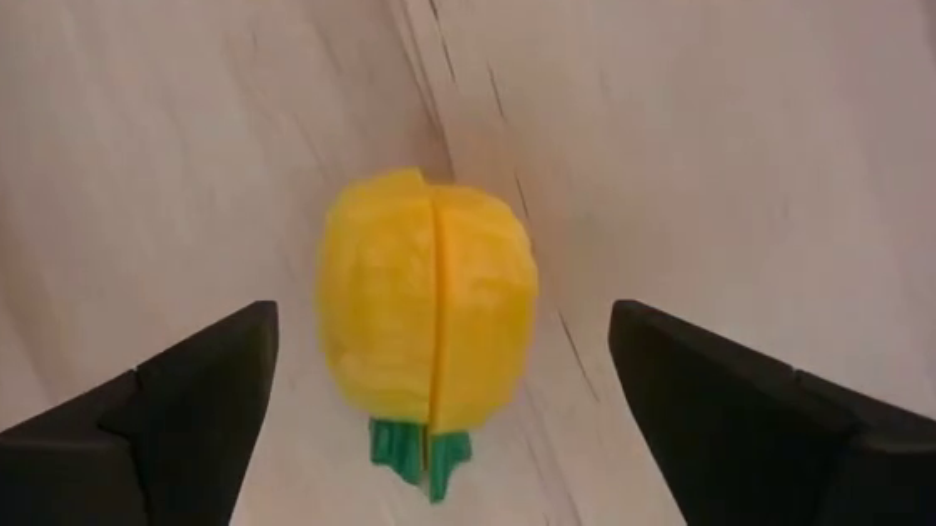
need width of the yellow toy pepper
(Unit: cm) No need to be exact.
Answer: Around 4 centimetres
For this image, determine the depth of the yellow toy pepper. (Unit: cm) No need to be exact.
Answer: Around 10 centimetres
